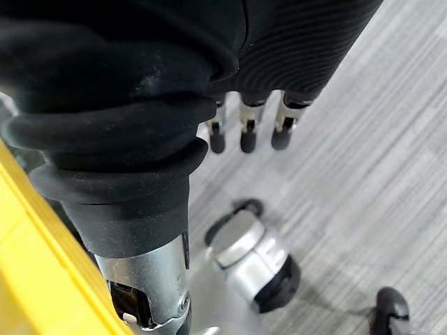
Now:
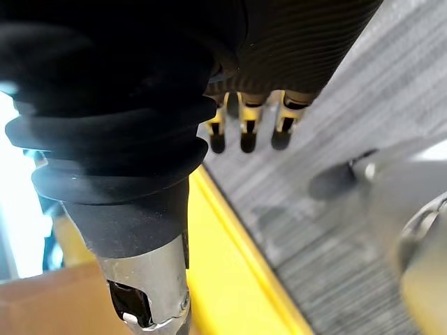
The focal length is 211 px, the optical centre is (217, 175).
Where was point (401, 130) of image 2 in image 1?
[268, 178]
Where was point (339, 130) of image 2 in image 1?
[222, 184]
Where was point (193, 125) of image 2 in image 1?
on the gripper
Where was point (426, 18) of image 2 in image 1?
hidden
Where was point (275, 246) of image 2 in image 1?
hidden
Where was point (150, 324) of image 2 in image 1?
on the gripper
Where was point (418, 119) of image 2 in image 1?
[278, 167]
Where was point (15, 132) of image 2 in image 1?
on the gripper
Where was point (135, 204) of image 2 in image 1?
on the gripper
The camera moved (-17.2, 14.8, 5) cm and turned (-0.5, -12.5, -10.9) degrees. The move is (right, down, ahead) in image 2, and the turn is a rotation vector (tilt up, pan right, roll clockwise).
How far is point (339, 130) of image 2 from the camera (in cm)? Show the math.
Same point in image 1: (222, 184)
Lens distortion: small
Without the rotation = (222, 184) rotated by (0.5, 12.5, 10.9) degrees = (267, 188)
Disparity in x = 267 − 339 = -72 px
Pixels from centre = 267 − 217 = 50 px
Depth = (focal length × move right − pixels from centre × move ahead) ÷ disparity = (211 × (-17.2) − 50 × 5) ÷ (-72) = (-3629.2 − 250) ÷ (-72) = -3879.2 ÷ (-72) = 53.9 cm
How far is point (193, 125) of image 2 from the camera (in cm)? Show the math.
Same point in image 1: it moves with the camera, so can't triangulate
Depth ≈ 6.4 cm
